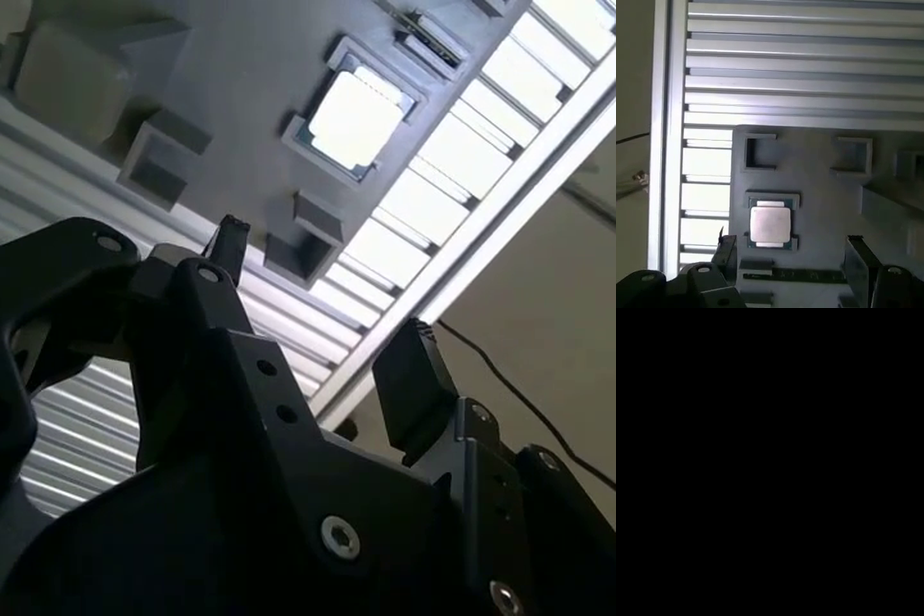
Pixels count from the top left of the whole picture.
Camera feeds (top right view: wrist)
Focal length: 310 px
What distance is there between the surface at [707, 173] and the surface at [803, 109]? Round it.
13 centimeters

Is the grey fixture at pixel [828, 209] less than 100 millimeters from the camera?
nope

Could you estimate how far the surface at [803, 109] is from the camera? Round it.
34 centimeters

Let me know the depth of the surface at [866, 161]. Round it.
30 centimeters

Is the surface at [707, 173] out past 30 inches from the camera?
nope

